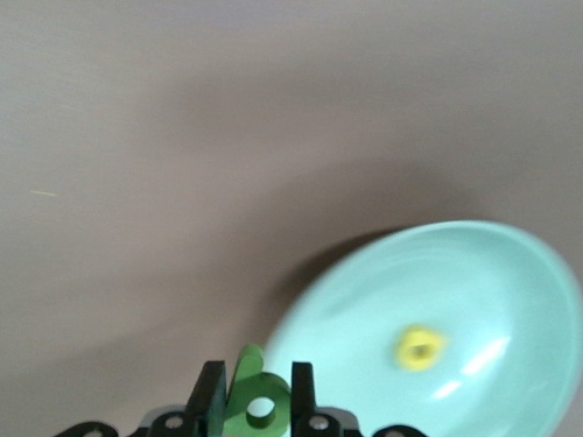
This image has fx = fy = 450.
the surface at (190,345) observed depth	23.7 cm
nearer item, the surface at (12,29) vs the surface at (411,305)	the surface at (12,29)
camera range to the surface at (225,29)	19.9 cm
the surface at (423,329) vs the surface at (86,365) nearer camera	the surface at (86,365)
the surface at (482,392) camera distance	28.6 cm
